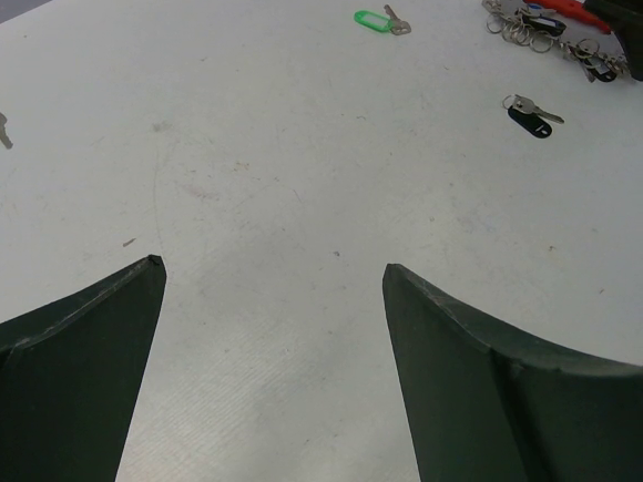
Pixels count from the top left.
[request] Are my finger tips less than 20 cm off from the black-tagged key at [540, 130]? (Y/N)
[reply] N
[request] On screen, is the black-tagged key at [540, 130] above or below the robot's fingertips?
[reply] above
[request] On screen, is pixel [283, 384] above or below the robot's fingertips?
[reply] below
